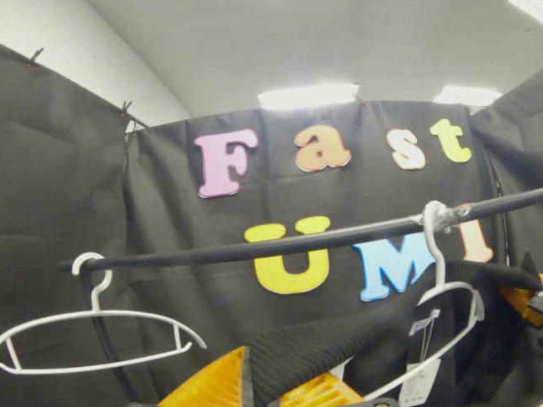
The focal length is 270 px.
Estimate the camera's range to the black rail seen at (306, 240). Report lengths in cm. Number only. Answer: 25.6
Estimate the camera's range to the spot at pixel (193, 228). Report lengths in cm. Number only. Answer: 111.9
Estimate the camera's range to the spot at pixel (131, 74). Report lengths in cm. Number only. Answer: 146.3
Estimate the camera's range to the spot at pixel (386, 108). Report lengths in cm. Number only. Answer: 119.0
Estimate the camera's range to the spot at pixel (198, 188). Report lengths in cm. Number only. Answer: 115.3
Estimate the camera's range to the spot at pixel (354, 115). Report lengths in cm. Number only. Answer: 117.4
